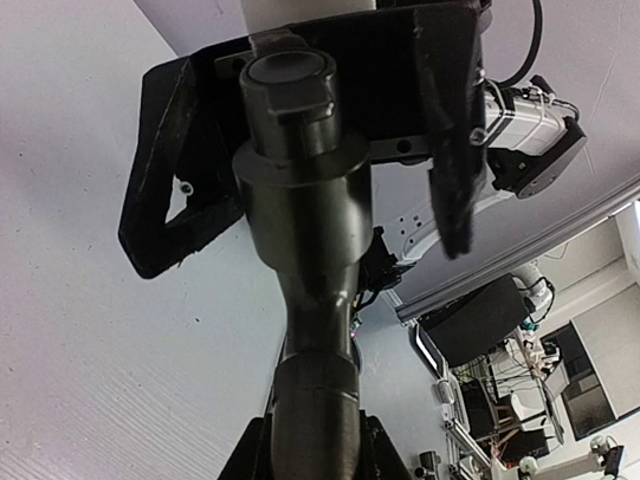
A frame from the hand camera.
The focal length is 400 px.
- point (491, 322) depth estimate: 1500 millimeters
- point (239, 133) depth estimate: 153 millimeters
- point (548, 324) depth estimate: 5302 millimeters
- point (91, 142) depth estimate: 385 millimeters
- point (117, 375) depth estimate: 295 millimeters
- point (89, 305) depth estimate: 303 millimeters
